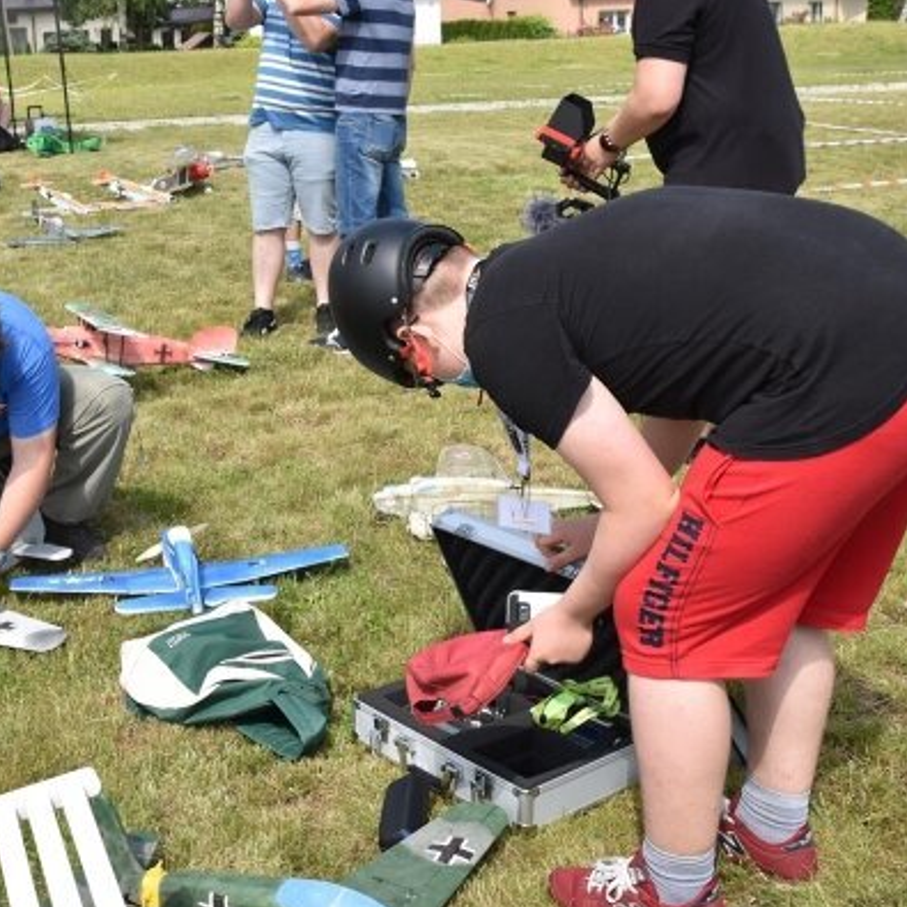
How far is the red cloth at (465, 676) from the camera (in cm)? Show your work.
Edges: (405, 687), (527, 653)
True size ≈ 25.5 cm
Apparent size = sqrt((527 - 405)^2 + (687 - 653)^2) = 127 px
Focal length ≈ 1300 px
Depth = focal length * true size / apparent size = 1300 * 25.5 / 127 = 261.0 cm
